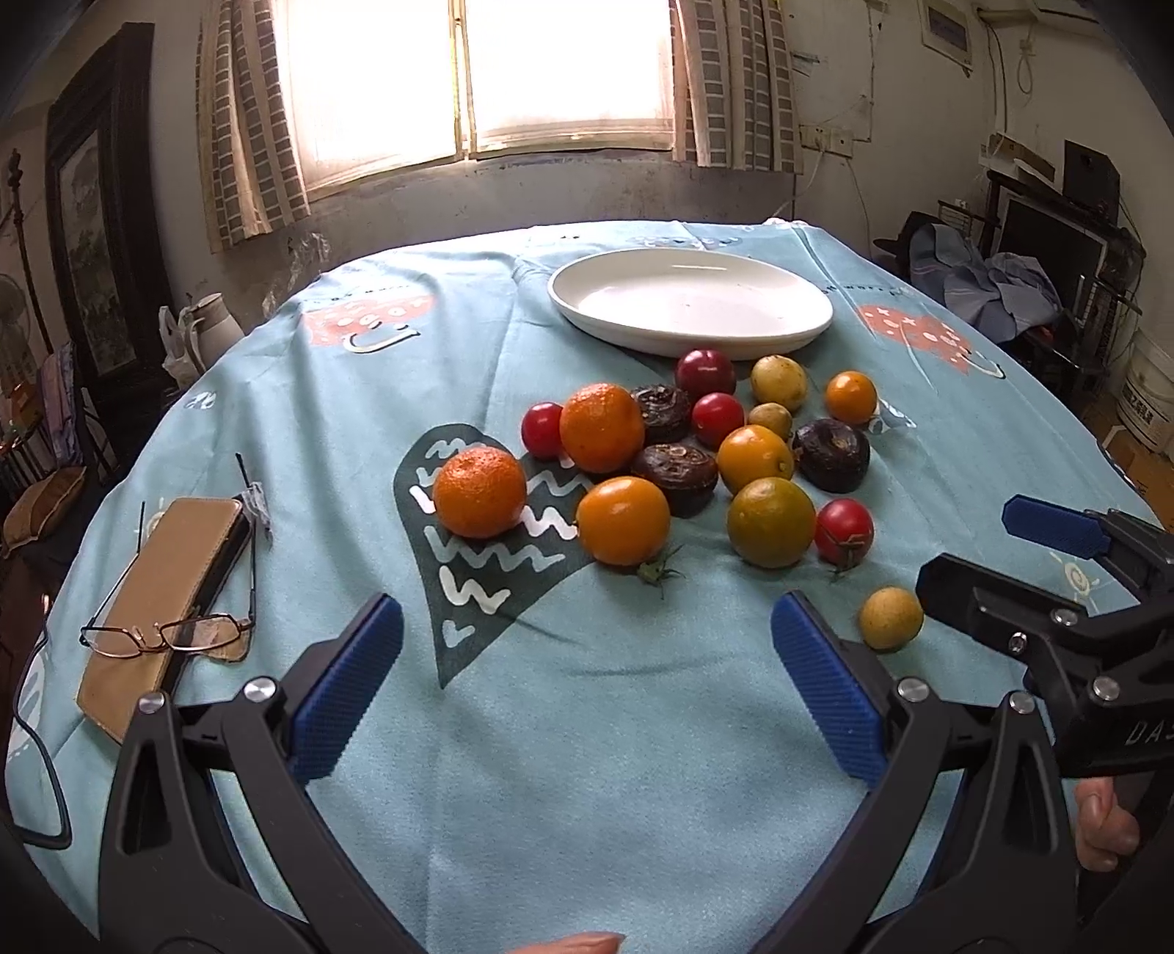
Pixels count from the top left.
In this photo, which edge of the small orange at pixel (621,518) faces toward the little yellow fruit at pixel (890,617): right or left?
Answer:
right
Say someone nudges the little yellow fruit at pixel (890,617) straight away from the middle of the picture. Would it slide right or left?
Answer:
right
